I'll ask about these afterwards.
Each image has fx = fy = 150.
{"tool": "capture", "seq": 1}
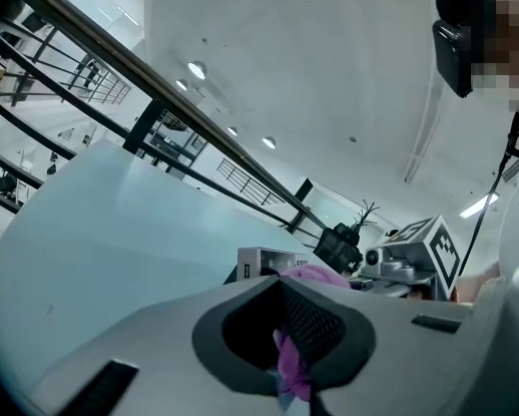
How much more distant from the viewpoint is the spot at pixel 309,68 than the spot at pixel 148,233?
1.87 m.
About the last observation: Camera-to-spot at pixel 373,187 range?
3.66 m.
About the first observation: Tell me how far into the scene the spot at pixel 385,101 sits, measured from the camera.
1.71 m.
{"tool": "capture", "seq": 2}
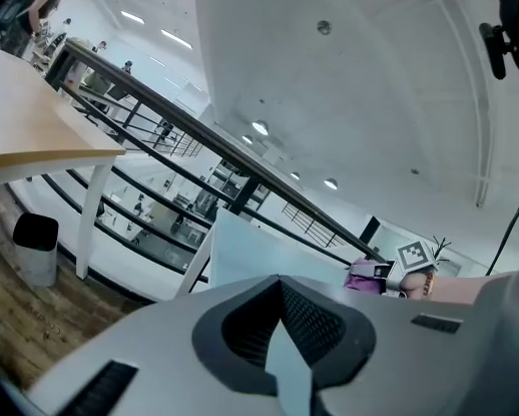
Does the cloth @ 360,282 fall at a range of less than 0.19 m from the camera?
Nope.
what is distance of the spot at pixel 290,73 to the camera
2.42 m.
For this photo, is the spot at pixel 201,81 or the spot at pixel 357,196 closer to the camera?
The spot at pixel 201,81.
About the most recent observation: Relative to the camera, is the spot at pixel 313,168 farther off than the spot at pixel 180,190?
Nope.
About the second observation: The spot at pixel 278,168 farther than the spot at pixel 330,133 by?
3.46 m.
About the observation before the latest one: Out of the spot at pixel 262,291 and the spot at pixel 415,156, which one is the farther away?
The spot at pixel 415,156.
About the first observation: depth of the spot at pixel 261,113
4.19 m.
